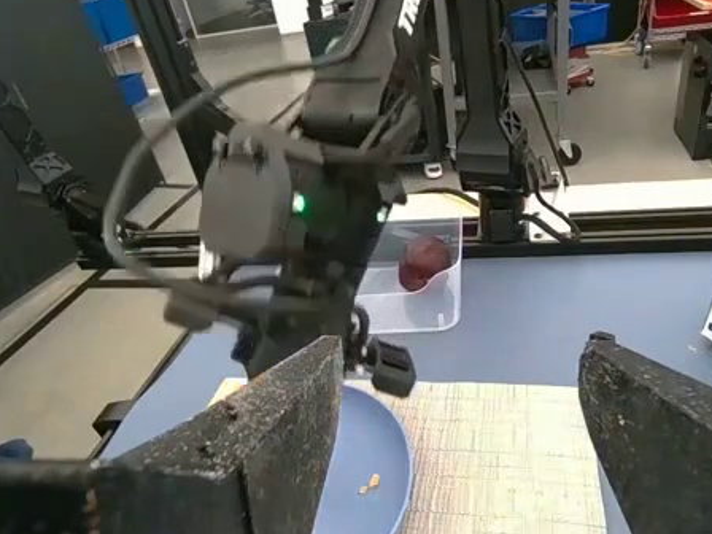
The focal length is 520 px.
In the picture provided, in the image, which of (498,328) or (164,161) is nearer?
(498,328)

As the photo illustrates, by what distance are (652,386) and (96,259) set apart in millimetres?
850

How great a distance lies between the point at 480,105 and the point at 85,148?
9.503 ft

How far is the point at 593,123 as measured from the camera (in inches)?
115.95

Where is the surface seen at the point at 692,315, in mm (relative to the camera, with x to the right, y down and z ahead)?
(333, 48, 472)

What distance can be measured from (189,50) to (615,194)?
1.877 feet

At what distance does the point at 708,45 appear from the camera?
228.7cm

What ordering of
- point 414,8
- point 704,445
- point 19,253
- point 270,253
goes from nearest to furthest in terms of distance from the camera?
point 704,445 < point 270,253 < point 414,8 < point 19,253

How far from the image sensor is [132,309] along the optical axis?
2.331 meters

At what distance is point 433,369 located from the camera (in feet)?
1.621

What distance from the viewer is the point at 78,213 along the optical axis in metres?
0.739

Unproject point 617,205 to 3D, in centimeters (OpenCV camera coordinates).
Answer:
(35.0, -8.2, 64.9)

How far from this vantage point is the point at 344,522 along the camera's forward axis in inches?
14.99

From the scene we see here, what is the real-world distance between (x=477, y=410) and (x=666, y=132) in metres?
2.881

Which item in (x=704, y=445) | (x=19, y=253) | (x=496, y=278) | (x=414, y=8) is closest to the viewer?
(x=704, y=445)

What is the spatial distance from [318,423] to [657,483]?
5.4 centimetres

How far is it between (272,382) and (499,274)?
548mm

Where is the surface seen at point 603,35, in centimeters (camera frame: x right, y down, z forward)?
(163.7, -153.3, 321.0)

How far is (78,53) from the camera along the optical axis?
2887 mm

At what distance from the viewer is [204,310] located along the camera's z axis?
0.347 m

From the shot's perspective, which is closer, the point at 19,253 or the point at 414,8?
the point at 414,8

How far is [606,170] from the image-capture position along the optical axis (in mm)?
2449

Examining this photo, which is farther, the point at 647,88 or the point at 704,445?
the point at 647,88
